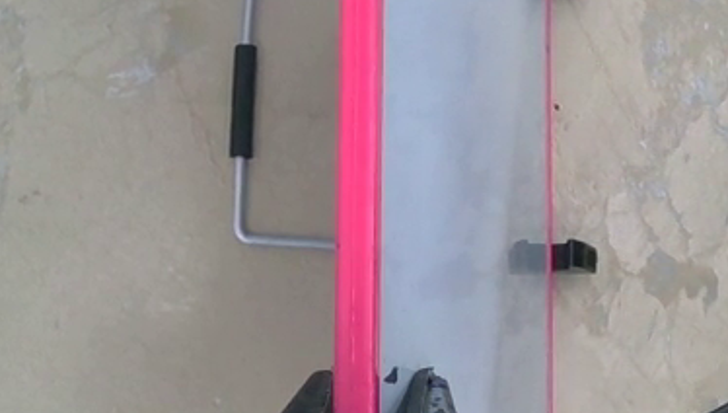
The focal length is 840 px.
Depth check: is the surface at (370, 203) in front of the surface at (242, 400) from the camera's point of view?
yes

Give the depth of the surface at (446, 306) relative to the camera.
16.0cm

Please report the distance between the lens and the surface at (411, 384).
13.1cm

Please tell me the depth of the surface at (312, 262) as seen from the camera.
39.2cm

